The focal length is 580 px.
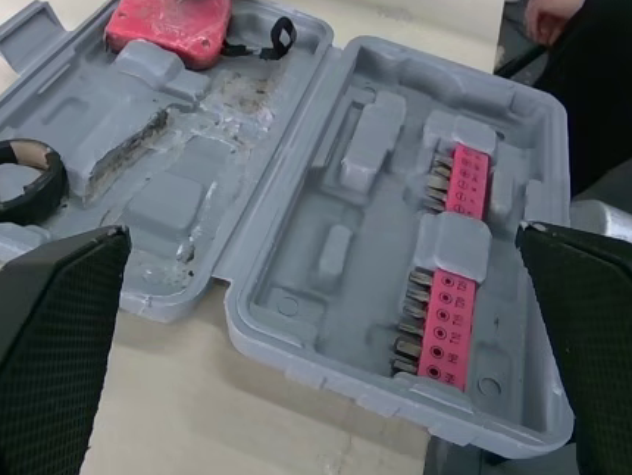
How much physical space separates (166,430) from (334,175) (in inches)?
4.94

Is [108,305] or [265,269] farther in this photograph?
[265,269]

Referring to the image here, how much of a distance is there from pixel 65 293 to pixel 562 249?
0.07 metres

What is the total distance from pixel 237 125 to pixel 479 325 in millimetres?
140

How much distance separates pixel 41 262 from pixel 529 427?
6.86 inches

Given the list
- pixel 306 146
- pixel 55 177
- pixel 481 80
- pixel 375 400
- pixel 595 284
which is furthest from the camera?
pixel 481 80

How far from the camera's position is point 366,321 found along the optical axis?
0.722 ft

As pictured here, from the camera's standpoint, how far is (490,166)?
0.28 meters

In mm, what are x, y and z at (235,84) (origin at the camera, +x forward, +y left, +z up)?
(291, 41, 78)

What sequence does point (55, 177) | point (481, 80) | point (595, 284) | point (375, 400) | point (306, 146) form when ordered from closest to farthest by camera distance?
point (595, 284), point (375, 400), point (55, 177), point (306, 146), point (481, 80)

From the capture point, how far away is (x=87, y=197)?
231mm

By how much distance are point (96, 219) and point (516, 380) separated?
0.17 metres

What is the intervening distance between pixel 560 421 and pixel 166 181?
0.17 m

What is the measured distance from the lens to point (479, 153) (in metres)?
0.28

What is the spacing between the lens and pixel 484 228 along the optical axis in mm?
241

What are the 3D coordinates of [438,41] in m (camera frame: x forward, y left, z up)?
(0.366, -0.077, 0.124)

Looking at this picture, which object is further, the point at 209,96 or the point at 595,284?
the point at 209,96

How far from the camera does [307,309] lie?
0.709 feet

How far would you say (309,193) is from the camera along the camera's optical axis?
249 mm

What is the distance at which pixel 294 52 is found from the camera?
309 millimetres

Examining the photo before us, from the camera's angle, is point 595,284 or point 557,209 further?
point 557,209

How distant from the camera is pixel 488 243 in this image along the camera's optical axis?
238mm

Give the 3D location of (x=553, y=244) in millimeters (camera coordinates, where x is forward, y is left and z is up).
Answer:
(94, -37, -1)
